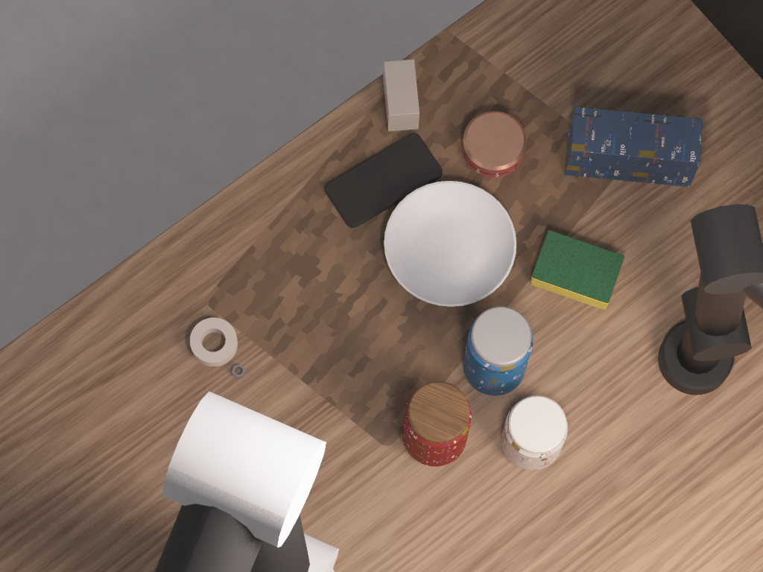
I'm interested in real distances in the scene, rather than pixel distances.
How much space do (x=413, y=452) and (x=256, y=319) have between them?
280mm

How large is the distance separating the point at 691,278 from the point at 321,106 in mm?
1228

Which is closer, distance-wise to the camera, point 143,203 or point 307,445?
point 307,445

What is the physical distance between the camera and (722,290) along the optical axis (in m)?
2.324

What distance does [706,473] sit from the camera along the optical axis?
2731 millimetres

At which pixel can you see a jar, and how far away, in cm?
(437, 424), 260.7 cm

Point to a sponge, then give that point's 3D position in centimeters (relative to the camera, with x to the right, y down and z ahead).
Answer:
(577, 269), at (25.6, -2.1, 277.2)

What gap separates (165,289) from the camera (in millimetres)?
2797

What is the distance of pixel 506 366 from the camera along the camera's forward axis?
2.625 metres

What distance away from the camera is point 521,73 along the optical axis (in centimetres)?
289.5

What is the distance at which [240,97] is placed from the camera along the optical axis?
152.67 inches

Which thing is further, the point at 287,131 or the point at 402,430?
the point at 287,131

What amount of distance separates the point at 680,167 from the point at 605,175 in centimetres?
10.8

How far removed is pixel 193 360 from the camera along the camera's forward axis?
9.085ft

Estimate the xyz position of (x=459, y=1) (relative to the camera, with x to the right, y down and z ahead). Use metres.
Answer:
(0.145, -0.529, 3.940)

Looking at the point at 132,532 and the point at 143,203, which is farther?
the point at 143,203

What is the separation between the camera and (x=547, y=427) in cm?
264.6

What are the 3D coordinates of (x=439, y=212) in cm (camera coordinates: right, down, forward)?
(7.8, -9.8, 282.7)

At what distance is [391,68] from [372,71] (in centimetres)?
106.9
